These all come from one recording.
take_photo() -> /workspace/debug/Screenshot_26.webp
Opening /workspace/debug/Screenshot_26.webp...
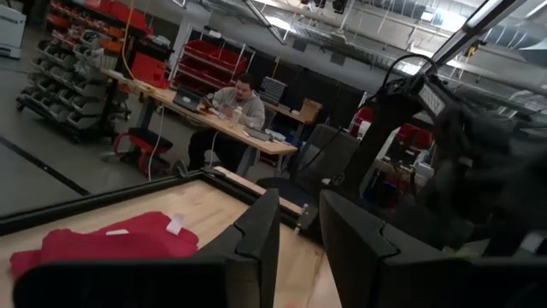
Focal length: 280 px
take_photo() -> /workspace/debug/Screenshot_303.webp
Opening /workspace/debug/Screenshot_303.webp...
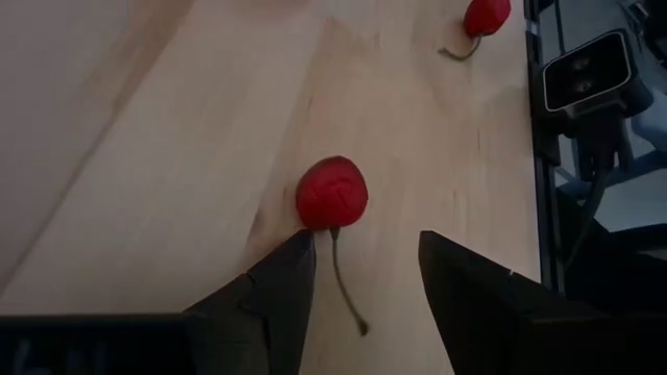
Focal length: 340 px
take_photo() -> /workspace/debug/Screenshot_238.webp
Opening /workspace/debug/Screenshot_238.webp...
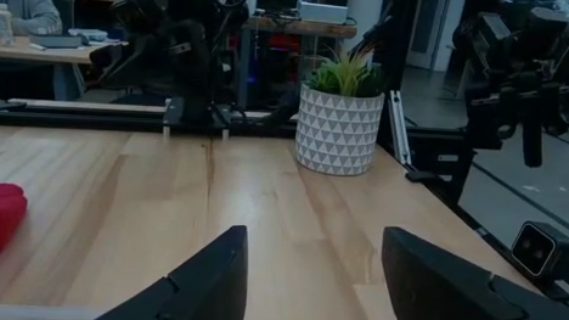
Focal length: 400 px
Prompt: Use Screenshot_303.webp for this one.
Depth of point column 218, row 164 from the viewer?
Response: 0.11 m

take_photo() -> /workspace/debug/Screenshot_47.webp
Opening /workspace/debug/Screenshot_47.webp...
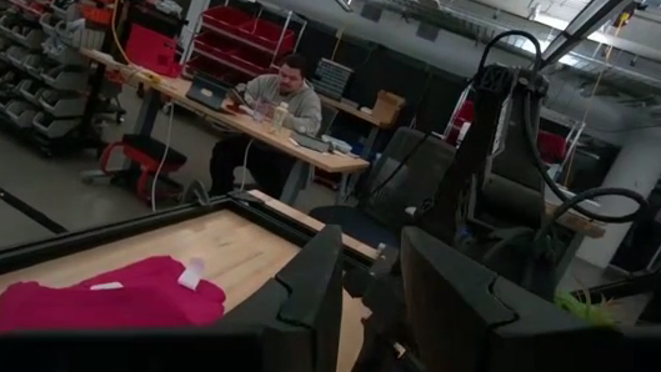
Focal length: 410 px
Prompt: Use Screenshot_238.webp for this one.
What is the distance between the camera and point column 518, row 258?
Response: 0.43 m

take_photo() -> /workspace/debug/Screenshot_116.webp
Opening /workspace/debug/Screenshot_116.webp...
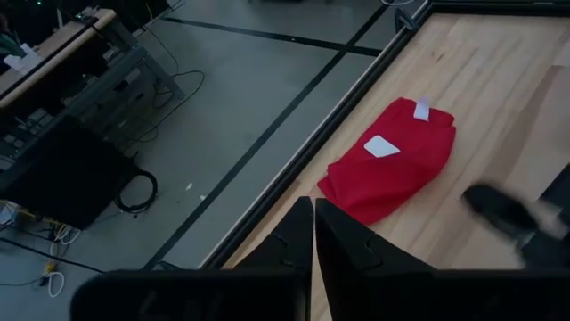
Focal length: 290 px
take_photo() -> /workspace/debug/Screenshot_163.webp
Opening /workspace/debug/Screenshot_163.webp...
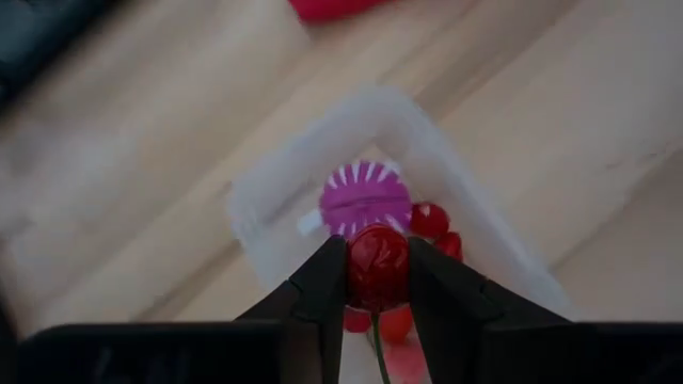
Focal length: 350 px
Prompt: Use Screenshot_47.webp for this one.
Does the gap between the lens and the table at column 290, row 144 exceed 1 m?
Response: yes

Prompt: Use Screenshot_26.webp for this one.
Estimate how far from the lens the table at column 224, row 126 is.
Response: 2.35 m

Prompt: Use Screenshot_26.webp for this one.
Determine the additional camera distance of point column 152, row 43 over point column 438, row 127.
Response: 2.48 m

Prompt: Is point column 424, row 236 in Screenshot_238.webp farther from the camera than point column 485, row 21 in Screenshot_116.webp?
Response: no

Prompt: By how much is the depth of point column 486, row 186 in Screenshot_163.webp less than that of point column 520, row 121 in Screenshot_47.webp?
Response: 0.22 m

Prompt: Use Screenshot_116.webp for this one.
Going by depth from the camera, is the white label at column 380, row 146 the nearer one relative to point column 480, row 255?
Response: no

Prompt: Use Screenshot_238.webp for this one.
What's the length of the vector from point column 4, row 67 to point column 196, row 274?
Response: 2.89 m

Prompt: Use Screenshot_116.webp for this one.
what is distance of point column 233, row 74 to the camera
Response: 2.54 m

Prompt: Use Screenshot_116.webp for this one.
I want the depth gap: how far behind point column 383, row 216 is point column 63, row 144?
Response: 1.43 m

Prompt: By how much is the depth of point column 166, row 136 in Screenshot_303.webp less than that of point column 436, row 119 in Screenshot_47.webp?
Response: 4.67 m

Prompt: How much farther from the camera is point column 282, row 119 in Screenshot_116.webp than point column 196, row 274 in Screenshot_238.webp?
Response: 1.87 m

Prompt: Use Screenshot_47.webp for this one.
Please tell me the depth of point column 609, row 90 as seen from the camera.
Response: 4.44 m

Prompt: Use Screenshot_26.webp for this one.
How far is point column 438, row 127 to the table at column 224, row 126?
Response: 2.11 m

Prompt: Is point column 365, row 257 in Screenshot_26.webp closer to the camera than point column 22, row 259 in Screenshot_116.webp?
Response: yes

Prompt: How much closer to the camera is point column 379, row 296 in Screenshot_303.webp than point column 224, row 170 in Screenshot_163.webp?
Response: 0.14 m

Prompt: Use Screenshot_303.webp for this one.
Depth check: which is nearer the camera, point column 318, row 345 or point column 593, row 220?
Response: point column 318, row 345

